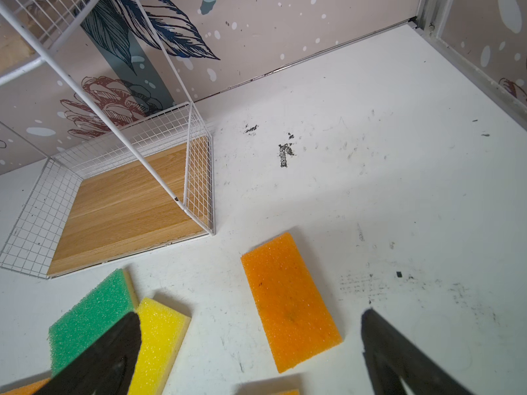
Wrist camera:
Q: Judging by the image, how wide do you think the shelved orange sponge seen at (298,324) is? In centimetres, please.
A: 7
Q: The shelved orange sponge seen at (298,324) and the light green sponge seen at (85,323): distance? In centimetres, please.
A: 28
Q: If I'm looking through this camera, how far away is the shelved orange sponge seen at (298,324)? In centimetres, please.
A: 22
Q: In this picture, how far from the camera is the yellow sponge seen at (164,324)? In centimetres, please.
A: 26
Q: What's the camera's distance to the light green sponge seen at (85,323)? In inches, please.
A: 11
